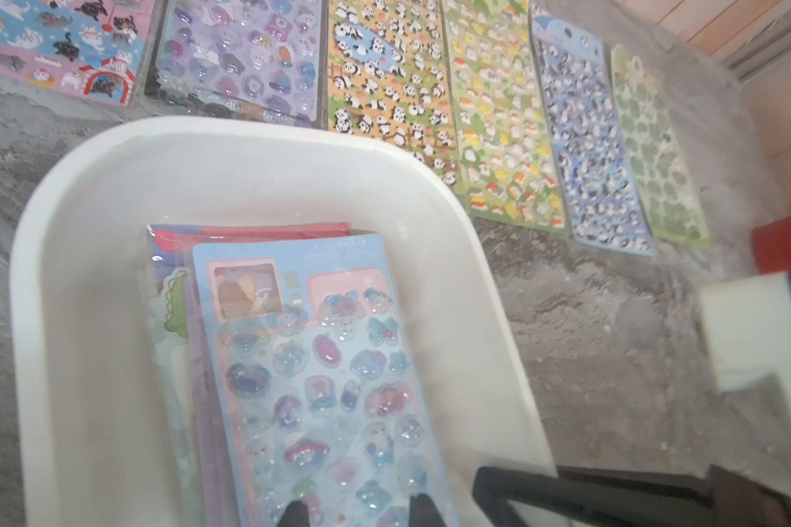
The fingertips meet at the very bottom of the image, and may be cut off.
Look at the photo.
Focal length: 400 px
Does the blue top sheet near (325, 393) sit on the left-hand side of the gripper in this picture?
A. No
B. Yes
B.
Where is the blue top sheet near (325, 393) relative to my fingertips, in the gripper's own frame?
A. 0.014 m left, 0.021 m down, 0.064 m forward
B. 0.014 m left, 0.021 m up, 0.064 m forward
A.
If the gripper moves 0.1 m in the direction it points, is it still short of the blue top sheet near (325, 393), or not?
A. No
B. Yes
A.
